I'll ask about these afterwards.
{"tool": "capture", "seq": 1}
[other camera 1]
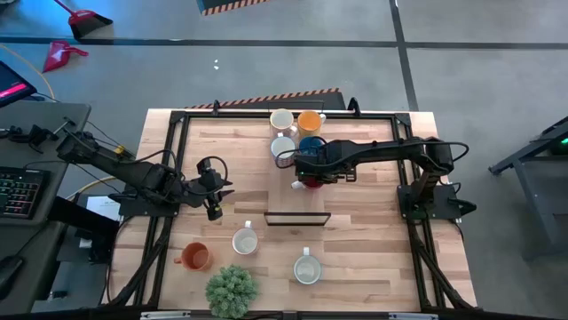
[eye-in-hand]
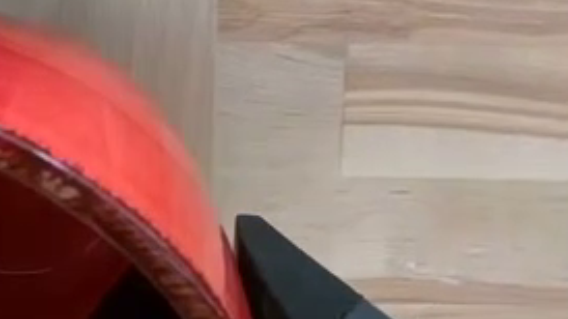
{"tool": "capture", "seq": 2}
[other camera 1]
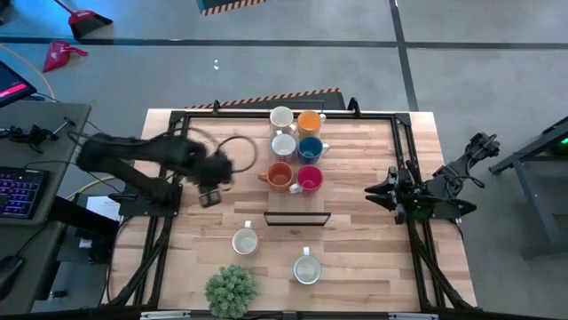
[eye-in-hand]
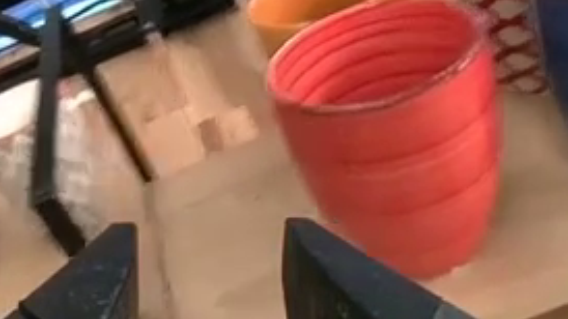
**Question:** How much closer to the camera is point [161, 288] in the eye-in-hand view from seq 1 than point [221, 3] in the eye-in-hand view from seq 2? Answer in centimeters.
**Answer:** 68.5 cm

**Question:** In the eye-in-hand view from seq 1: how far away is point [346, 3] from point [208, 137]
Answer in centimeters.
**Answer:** 7.5 cm

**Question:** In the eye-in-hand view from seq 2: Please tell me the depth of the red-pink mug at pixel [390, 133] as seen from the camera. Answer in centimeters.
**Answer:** 25.8 cm

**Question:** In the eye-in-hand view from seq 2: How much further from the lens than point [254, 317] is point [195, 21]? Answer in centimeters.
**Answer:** 42.9 cm

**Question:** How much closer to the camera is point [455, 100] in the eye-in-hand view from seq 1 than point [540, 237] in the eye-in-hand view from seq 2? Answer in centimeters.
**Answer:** 8.9 cm

